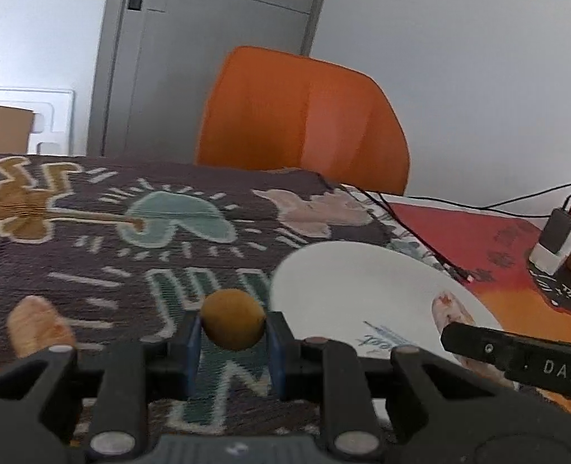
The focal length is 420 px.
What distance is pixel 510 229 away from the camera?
27.93 inches

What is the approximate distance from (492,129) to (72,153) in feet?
4.973

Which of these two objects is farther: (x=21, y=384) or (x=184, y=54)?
(x=184, y=54)

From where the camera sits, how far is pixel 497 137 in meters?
0.932

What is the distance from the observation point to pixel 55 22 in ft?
4.084

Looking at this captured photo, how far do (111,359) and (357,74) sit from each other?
0.909 metres

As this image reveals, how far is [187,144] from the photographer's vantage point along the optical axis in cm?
172.7

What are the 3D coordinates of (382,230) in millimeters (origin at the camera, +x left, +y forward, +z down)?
(-115, 485, -2)

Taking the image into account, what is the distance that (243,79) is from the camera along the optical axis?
73.3 cm

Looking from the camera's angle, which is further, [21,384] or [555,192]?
[555,192]

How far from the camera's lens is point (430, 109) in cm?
113.8

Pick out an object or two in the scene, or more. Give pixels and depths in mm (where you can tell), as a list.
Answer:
- door (219, 0): 1460 mm
- white plate (353, 291): 350 mm
- charger box (557, 247): 580 mm
- black cable (412, 232)
- small brown-yellow round fruit (233, 319): 135 mm
- orange chair (303, 123): 848 mm

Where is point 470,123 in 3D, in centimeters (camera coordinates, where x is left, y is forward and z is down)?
(-49.9, 100.6, -28.0)

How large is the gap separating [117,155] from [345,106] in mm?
1126

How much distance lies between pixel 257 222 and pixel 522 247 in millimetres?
502

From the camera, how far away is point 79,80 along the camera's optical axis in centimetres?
140.3

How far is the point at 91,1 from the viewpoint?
1262 millimetres

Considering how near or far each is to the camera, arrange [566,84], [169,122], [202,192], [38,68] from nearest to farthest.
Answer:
[202,192], [566,84], [38,68], [169,122]
